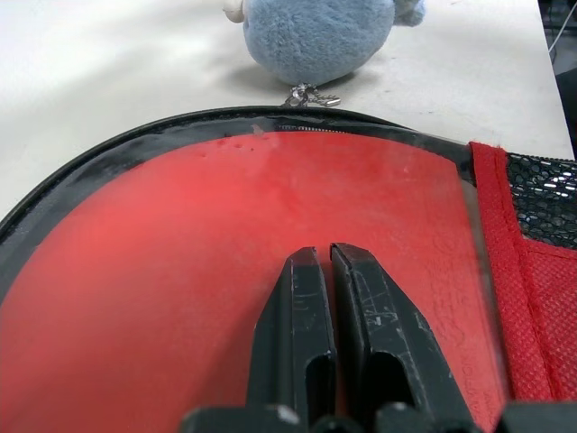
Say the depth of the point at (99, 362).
about 3.5 inches
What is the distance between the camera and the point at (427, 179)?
about 4.9 inches
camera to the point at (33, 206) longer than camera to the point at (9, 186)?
no
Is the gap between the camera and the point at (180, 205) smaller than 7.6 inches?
yes
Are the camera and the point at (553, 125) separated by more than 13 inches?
no
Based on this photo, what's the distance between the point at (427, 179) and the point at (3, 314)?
about 5.5 inches
